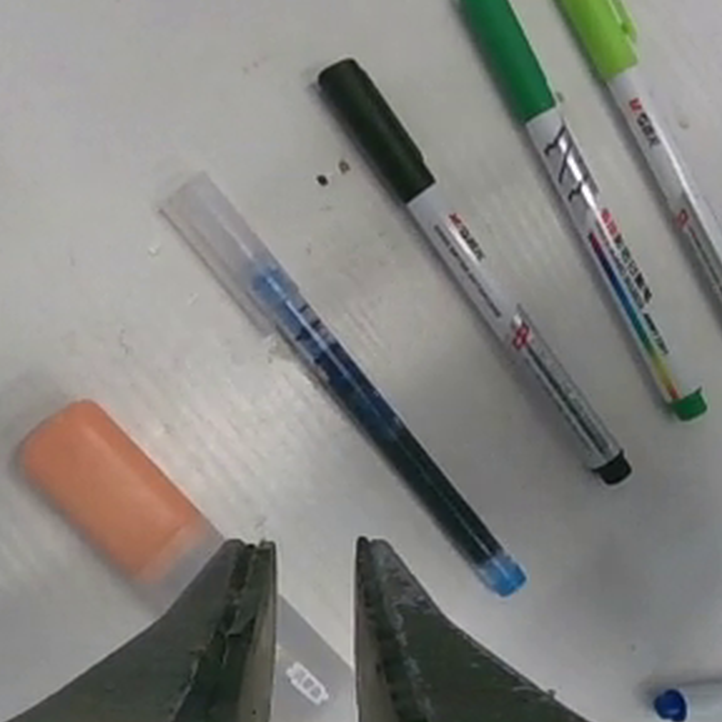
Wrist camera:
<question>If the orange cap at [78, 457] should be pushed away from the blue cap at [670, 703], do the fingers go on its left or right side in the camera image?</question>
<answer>right</answer>
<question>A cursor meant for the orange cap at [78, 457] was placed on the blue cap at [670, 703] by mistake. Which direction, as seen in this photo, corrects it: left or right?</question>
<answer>left</answer>
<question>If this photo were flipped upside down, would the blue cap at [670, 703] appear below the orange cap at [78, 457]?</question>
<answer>no</answer>
